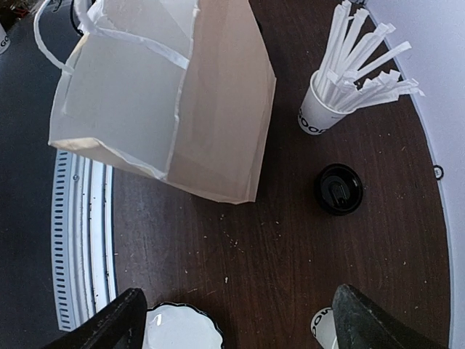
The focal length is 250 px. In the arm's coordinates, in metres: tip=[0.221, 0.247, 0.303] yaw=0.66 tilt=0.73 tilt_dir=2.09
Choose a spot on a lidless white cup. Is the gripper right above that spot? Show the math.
Lidless white cup: pixel (317, 116)
Spot straight below the gripper: (216, 265)
Offset right in the picture ≈ 0.160 m
Offset up in the picture ≈ 0.228 m
Picture right, in the arm's axes = (cos(yaw), sin(yaw)) = (cos(0.66), sin(0.66)) = (0.790, 0.613)
Picture up, in the arm's axes = (-sin(yaw), cos(yaw)) = (-0.613, 0.790)
Move = offset right * picture right + offset up * picture up = 0.160 * (0.790, 0.613) + 0.228 * (-0.613, 0.790) = (-0.013, 0.278) m
Goal = tip + move = (0.221, 0.247) + (-0.013, 0.278) = (0.208, 0.525) m
Length of the move = sqrt((-0.013)^2 + 0.278^2) = 0.278 m
Lined up (within 0.02 m)? 0.278 >= 0.02, so no
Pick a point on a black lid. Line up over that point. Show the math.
Black lid: pixel (338, 185)
Spot straight below the gripper: (216, 265)
Offset right in the picture ≈ 0.213 m
Offset up in the picture ≈ 0.127 m
Picture right, in the arm's axes = (cos(yaw), sin(yaw)) = (cos(0.66), sin(0.66)) = (0.790, 0.613)
Picture up, in the arm's axes = (-sin(yaw), cos(yaw)) = (-0.613, 0.790)
Move = offset right * picture right + offset up * picture up = 0.213 * (0.790, 0.613) + 0.127 * (-0.613, 0.790) = (0.090, 0.231) m
Goal = tip + move = (0.221, 0.247) + (0.090, 0.231) = (0.311, 0.478) m
Length of the move = sqrt(0.090^2 + 0.231^2) = 0.248 m
Lined up to begin with (within 0.02 m)? 0.248 >= 0.02, so no
